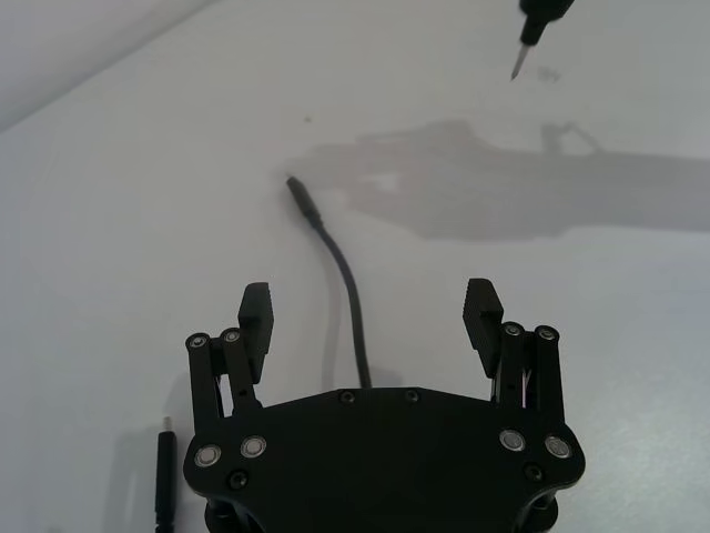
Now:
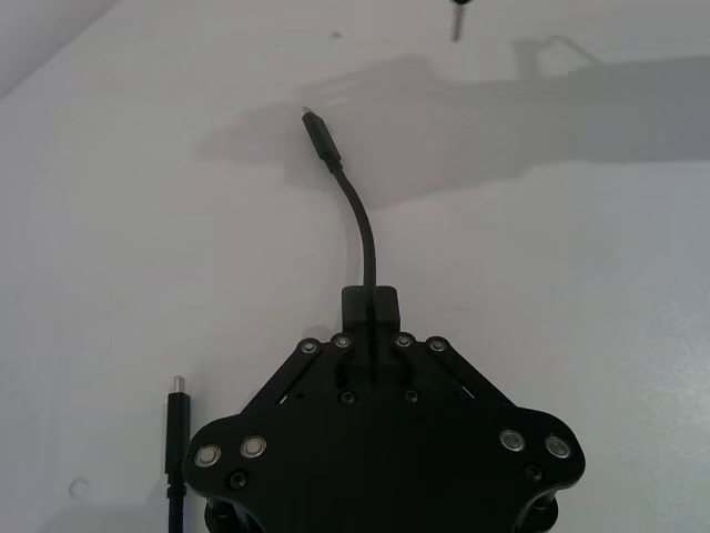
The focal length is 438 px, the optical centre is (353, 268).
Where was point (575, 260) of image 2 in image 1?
[522, 314]
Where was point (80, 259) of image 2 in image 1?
[60, 303]
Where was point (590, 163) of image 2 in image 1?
[530, 236]
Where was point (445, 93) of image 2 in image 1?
[409, 172]
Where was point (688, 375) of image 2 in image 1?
[614, 409]
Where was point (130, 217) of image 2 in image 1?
[114, 265]
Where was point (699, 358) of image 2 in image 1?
[621, 394]
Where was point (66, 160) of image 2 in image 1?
[46, 208]
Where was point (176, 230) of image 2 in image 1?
[162, 279]
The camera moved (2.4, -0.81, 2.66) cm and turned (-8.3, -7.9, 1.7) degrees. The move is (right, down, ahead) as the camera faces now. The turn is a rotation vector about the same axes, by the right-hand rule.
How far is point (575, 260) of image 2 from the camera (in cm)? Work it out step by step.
In image 1: (522, 314)
Lens distortion: small
With the camera's turn undone = (522, 314) rotated by (8.3, 7.9, -1.7) degrees = (595, 245)
Parallax in x = 595 − 575 = 20 px
Pixels from centre = 595 − 353 = 242 px
Depth = (focal length × move right − pixels from centre × move ahead) / parallax = (438 × 2.4 − 242 × 2.66) / 20 = (1051.2 − 643.72) / 20 = 407.48 / 20 = 20.4 cm
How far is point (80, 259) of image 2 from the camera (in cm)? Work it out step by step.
In image 1: (60, 303)
Lens distortion: small
With the camera's turn undone = (60, 303) rotated by (8.3, 7.9, -1.7) degrees = (141, 246)
Parallax in x = 141 − 80 = 61 px
Pixels from centre = 141 − 353 = -212 px
Depth = (focal length × move right − pixels from centre × move ahead) / parallax = (438 × 2.4 − (-212) × 2.66) / 61 = (1051.2 − (-563.92)) / 61 = 1615.12 / 61 = 26.5 cm
